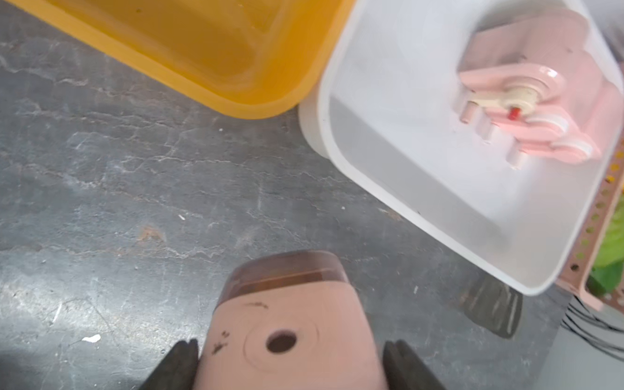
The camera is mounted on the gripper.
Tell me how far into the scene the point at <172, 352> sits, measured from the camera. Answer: 8.7 centimeters
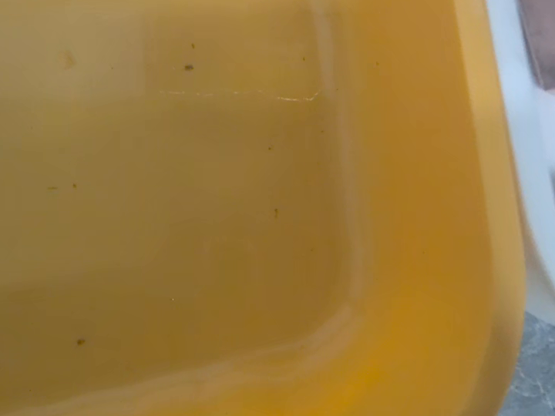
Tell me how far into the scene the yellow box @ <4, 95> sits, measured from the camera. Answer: 17.3 centimeters
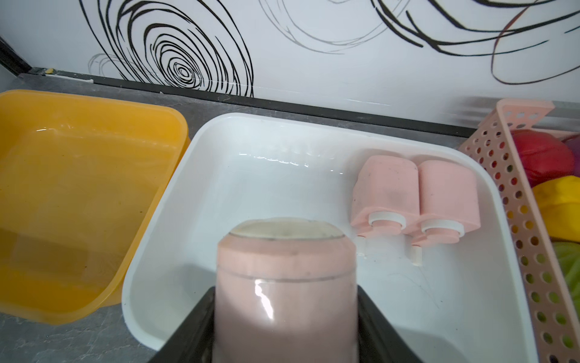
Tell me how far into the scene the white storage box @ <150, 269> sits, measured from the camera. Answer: 21.0 centimeters
